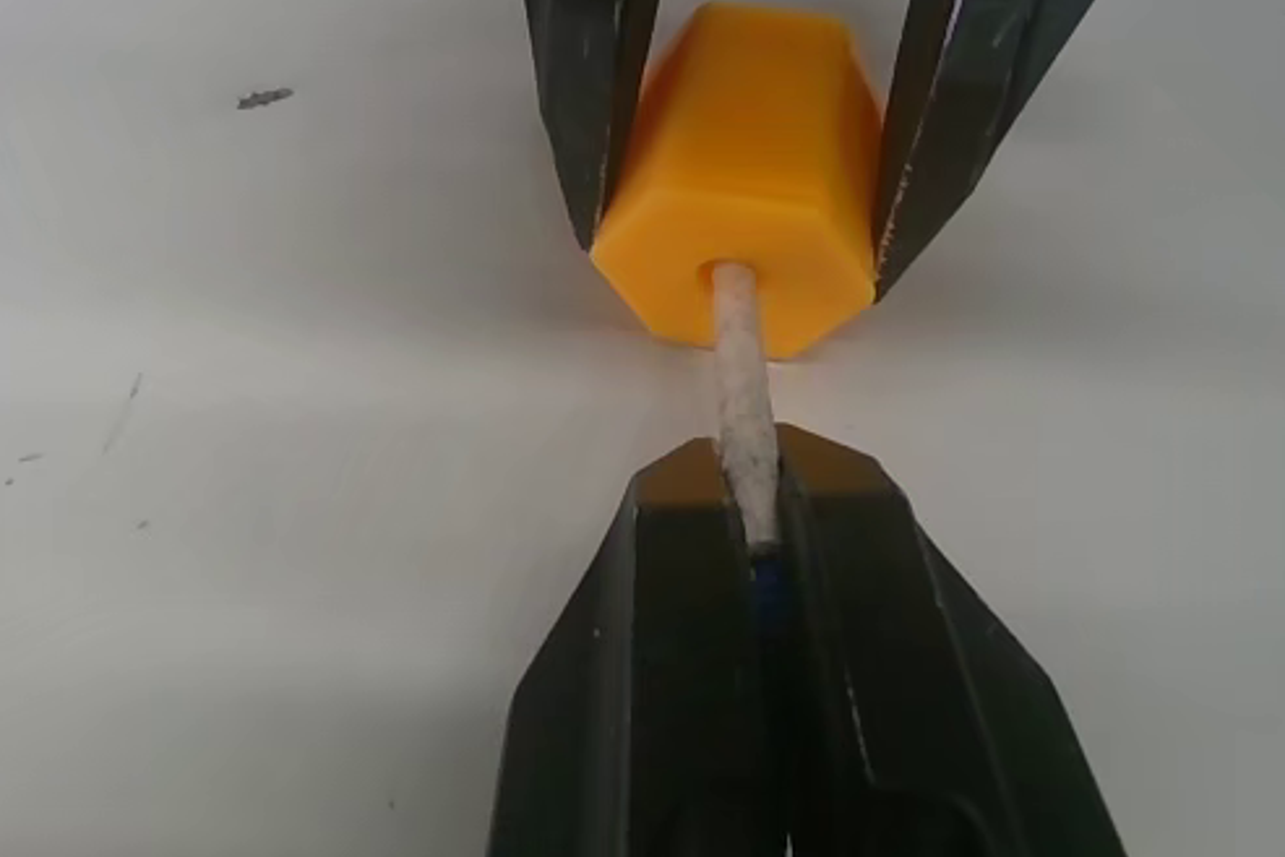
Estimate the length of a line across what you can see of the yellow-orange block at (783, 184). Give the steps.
True span ≈ 2.7 cm
Opposite edges: (629, 157), (873, 200)
Apparent span = √((873 - 629)² + (200 - 157)²) = 248 px
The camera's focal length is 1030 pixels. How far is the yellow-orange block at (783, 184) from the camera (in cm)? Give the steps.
Depth = focal length × true span / apparent span = 1030 × 2.7 / 248 = 11.2 cm
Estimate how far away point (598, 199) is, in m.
0.11
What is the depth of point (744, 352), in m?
0.11
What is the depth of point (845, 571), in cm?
7.0
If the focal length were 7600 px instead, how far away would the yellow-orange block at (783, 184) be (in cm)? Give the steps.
Depth = focal length × true span / apparent span = 7600 × 2.7 / 248 = 82.7 cm
